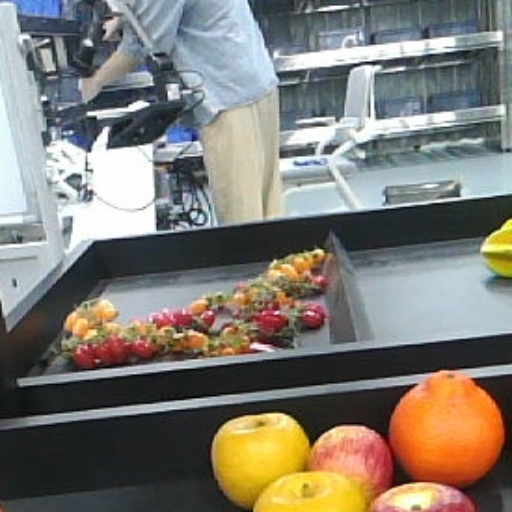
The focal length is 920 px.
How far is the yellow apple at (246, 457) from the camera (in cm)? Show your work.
True span ≈ 8.1 cm
Opposite edges: (216, 480), (296, 421)
Span in pixels = √((296 - 216)² + (480 - 421)²) = 99 px
Distance = focal length · true span / span in pixels = 920 · 8.1 / 99 = 75.3 cm
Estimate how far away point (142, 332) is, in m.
1.20
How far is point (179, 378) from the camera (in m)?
0.91
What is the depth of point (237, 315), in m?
1.24
